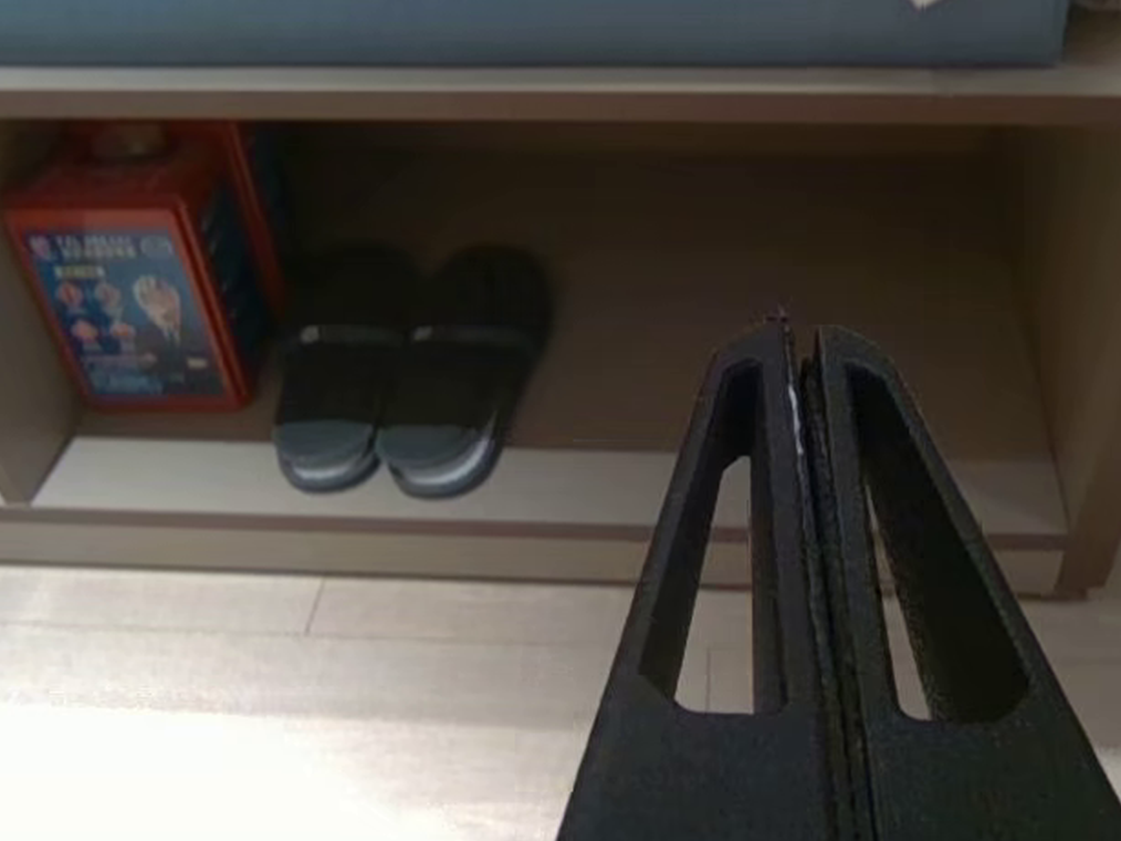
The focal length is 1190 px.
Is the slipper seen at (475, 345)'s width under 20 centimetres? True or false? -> true
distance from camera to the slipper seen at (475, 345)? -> Roughly 0.967 metres from the viewpoint.
